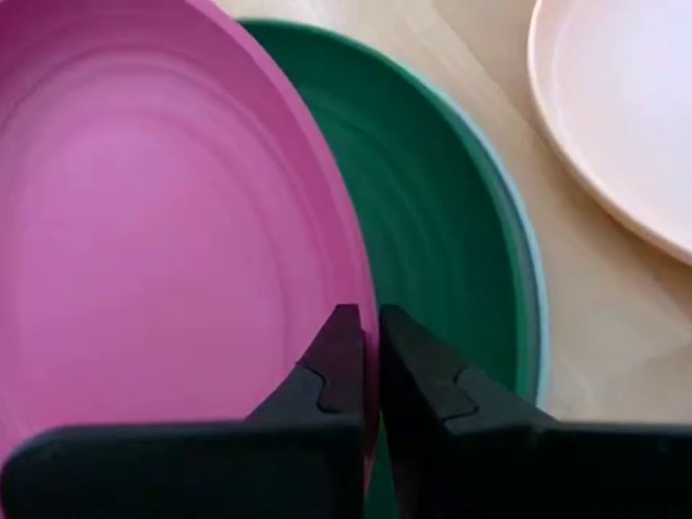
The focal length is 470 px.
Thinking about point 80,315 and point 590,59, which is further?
point 590,59

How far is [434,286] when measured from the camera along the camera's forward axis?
0.509ft

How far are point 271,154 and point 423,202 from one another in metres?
0.06

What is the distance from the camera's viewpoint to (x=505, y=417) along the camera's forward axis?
61 mm

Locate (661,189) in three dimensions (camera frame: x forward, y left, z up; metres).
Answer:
(0.161, -0.105, 0.023)

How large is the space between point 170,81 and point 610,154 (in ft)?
0.49

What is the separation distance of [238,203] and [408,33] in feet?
0.44

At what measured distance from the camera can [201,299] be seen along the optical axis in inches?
5.21

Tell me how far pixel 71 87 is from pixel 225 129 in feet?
0.19

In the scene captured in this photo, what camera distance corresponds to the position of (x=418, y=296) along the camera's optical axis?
15.7 cm

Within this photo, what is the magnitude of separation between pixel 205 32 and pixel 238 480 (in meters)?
0.11

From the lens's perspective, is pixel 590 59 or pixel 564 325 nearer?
pixel 564 325

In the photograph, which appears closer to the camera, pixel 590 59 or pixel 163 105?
pixel 163 105

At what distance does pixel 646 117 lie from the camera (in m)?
0.17

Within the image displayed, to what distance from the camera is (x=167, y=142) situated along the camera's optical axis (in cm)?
13.4

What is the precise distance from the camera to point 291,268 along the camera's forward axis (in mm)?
121

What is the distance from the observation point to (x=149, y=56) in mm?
130

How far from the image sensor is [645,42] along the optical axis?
18.3 centimetres

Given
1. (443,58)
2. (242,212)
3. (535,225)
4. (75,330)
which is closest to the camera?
(242,212)

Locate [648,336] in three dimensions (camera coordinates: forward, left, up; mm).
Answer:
(147, -92, -24)

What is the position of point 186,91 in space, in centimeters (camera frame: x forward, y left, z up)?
(12.8, 4.4, 4.7)

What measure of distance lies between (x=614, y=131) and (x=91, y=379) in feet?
0.65

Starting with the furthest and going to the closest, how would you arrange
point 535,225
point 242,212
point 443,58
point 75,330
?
point 443,58 → point 535,225 → point 75,330 → point 242,212
